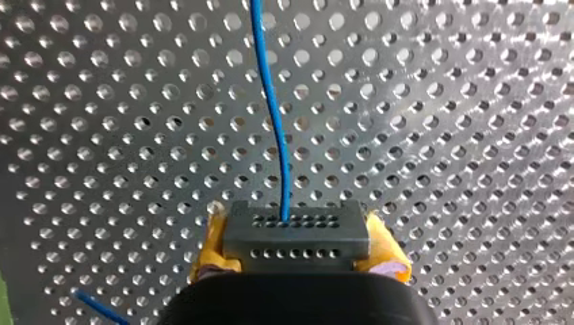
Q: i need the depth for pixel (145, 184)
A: That's 0.274 m.
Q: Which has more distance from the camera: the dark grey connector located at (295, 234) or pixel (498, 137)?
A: It would be pixel (498, 137).
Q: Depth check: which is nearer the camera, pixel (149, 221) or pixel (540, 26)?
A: Pixel (540, 26) is closer to the camera.
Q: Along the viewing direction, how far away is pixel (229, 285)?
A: Its depth is about 0.082 m.
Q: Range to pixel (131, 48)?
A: Approximately 0.240 m.
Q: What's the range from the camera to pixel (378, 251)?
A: Estimated at 0.120 m.
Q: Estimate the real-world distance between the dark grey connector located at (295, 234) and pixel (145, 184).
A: About 0.185 m.
